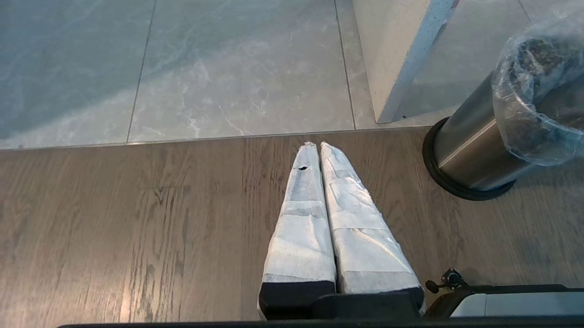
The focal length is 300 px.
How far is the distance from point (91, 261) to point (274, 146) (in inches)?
20.42

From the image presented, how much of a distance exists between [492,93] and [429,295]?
16.61 inches

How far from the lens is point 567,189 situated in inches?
28.66

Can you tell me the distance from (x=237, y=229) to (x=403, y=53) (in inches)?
20.86

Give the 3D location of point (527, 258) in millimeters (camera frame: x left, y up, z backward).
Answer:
(-528, -207, -670)

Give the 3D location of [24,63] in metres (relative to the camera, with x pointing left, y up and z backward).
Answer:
(0.855, 0.330, -0.947)

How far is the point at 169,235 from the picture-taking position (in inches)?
28.10

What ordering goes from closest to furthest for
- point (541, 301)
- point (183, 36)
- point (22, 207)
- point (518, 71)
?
point (541, 301), point (518, 71), point (22, 207), point (183, 36)

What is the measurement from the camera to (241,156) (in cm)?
78.9

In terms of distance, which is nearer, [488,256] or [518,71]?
[518,71]

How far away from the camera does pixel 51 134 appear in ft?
2.74

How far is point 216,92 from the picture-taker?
0.88 meters

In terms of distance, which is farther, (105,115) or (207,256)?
(105,115)

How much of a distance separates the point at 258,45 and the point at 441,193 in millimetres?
698

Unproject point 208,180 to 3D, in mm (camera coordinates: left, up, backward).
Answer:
(217, -33, -765)

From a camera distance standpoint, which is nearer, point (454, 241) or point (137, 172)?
point (454, 241)

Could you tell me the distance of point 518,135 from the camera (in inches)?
19.78

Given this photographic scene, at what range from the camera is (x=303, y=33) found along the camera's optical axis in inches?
38.33

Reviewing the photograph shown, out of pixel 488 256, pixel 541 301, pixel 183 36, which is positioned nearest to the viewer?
pixel 541 301

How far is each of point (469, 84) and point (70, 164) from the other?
113.0cm

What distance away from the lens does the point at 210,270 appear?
0.68 metres

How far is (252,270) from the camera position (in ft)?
2.23

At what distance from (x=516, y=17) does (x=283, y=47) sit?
2.508ft
